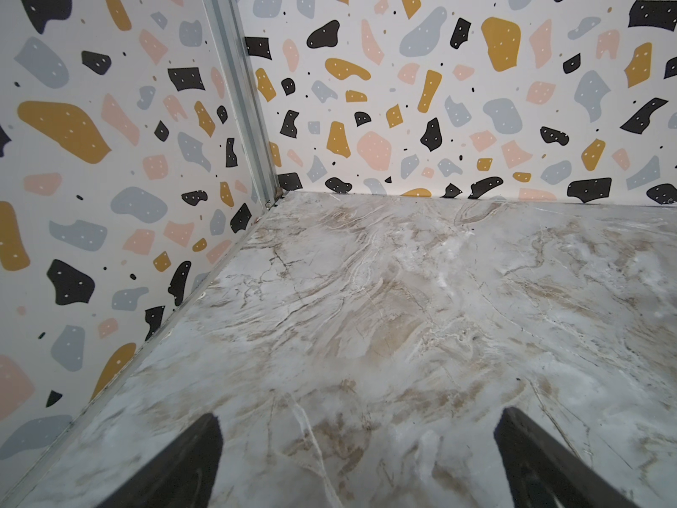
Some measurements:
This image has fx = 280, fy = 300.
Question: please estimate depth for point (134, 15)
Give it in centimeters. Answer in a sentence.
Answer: Point (134, 15) lies at roughly 30.4 cm from the camera.

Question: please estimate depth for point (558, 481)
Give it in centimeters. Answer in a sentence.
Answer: Point (558, 481) lies at roughly 6.1 cm from the camera.

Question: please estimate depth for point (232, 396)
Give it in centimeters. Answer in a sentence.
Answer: Point (232, 396) lies at roughly 22.8 cm from the camera.

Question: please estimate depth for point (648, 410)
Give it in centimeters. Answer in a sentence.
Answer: Point (648, 410) lies at roughly 17.7 cm from the camera.

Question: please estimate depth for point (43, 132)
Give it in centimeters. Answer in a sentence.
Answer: Point (43, 132) lies at roughly 24.5 cm from the camera.

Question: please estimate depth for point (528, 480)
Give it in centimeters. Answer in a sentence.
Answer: Point (528, 480) lies at roughly 7.4 cm from the camera.

